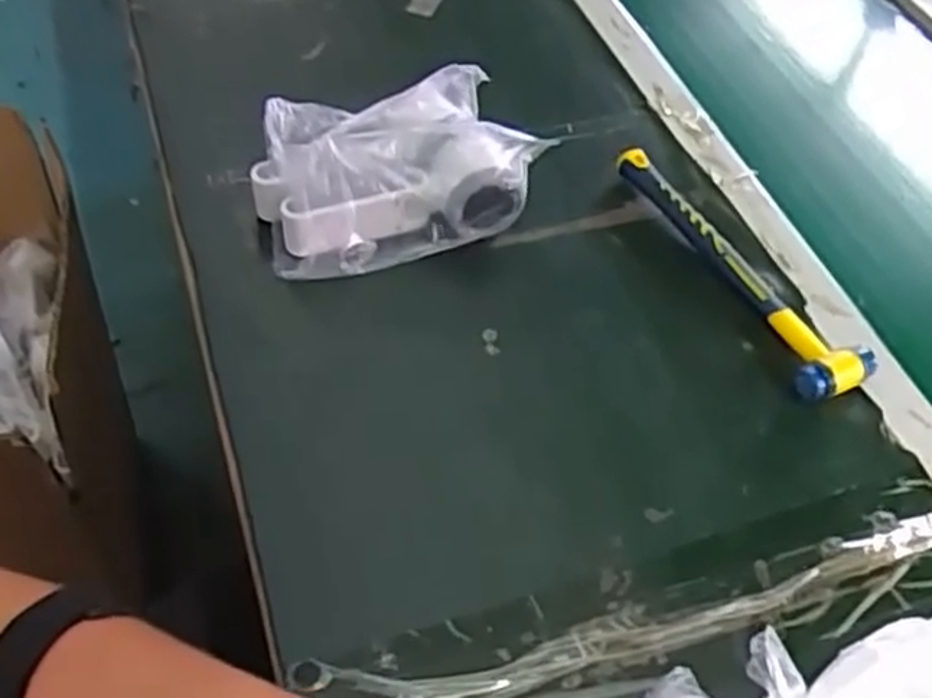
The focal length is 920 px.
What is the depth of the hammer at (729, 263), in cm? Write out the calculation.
Opposite edges: (615, 162), (864, 381)
Real span across the view ≈ 23.8 cm
Apparent span = √((864 - 615)² + (381 - 162)²) = 332 px
Depth = focal length × real span / apparent span = 920 × 23.8 / 332 = 66.0 cm
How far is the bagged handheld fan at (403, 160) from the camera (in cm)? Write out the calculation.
Opposite edges: (253, 197), (558, 141)
Real span across the view ≈ 22.2 cm
Apparent span = √((558 - 253)² + (197 - 141)²) = 310 px
Depth = focal length × real span / apparent span = 920 × 22.2 / 310 = 65.9 cm
